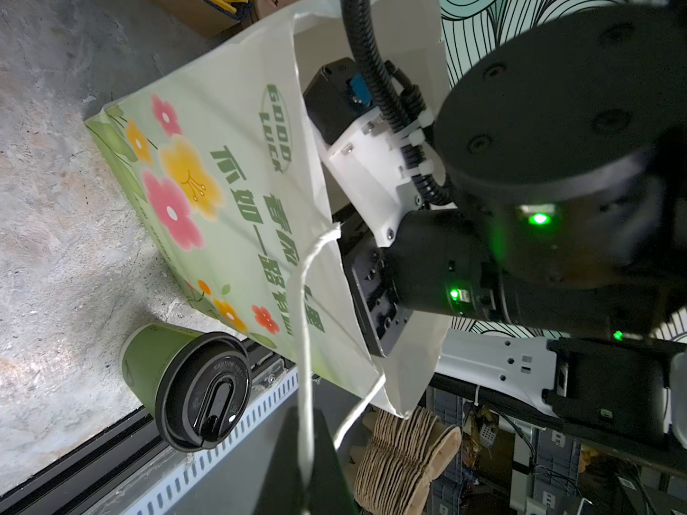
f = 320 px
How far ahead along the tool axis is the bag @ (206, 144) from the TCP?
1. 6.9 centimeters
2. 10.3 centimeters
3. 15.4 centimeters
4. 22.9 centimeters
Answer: 2
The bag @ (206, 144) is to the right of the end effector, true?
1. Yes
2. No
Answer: 2
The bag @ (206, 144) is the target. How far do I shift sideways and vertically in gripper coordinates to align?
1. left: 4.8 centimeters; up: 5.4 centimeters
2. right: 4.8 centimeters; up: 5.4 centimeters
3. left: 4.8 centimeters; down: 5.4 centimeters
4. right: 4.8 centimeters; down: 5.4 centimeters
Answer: 1
